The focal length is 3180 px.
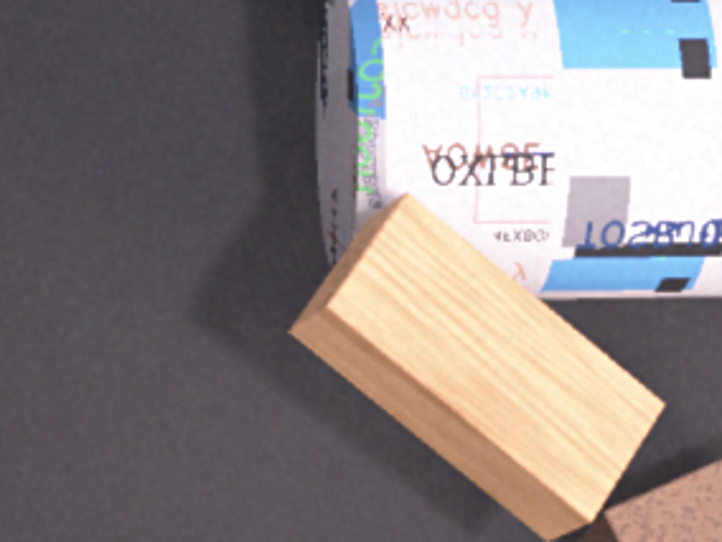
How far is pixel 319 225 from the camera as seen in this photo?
0.89 meters

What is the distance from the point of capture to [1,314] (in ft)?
2.85

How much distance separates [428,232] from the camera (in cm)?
77.4

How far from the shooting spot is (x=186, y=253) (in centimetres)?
88.2

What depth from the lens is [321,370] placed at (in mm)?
877

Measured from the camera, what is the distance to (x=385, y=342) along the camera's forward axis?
2.497 feet
